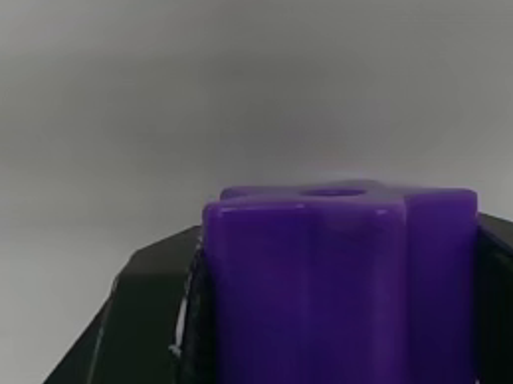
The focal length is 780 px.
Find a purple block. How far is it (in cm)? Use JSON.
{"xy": [345, 282], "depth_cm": 8.2}
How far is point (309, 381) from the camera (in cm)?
8.4
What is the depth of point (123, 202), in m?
0.10
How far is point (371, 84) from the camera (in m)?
0.10
